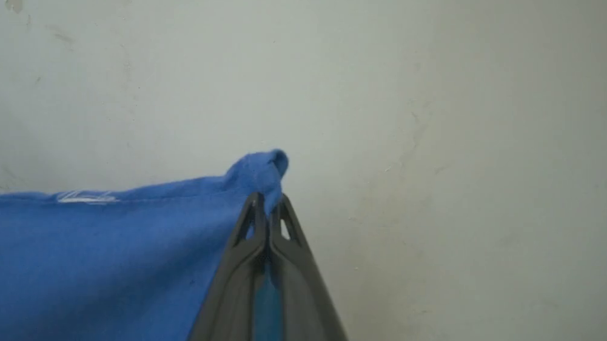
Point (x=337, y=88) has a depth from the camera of 25.0cm.
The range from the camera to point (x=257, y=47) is 24.2cm.
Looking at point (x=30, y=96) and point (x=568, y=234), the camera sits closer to point (x=30, y=96).
